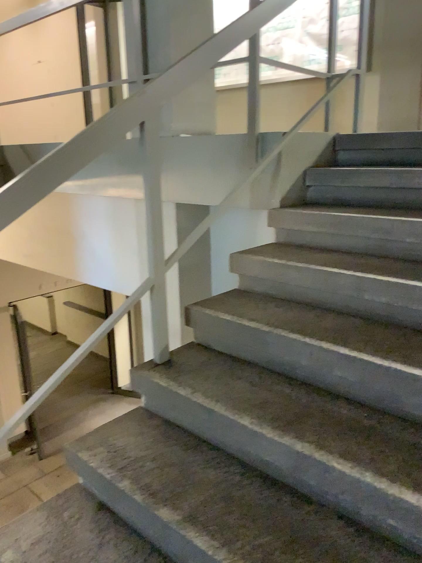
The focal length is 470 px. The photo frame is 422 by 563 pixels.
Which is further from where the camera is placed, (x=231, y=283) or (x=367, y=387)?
(x=231, y=283)

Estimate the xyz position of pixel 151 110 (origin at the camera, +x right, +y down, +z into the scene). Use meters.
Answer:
(-0.19, -0.53, 1.50)

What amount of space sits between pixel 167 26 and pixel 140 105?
1374 millimetres

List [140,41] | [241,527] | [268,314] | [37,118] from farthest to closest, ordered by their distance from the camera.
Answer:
[37,118] > [140,41] > [268,314] > [241,527]

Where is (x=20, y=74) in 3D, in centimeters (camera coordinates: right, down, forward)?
(-149, -156, 365)

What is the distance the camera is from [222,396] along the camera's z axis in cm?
148

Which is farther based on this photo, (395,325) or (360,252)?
(360,252)

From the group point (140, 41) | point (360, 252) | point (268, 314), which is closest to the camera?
point (268, 314)

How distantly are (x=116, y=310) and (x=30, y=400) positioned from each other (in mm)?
399

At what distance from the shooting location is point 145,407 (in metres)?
1.70

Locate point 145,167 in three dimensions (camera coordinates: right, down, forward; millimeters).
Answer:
(-220, -366, 1580)

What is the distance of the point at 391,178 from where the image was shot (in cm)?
213

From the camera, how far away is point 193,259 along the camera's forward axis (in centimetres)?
292

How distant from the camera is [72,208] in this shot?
12.9 ft

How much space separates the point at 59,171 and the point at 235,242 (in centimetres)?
164

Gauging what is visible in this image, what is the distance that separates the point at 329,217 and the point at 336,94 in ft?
3.01

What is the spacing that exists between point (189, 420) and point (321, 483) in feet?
1.56

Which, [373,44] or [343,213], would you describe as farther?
[373,44]

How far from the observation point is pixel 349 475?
1126 millimetres

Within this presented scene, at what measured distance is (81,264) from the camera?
4035mm

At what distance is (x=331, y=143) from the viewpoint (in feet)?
7.87

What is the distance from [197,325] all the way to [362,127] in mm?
1519

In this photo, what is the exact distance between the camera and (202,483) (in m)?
1.33
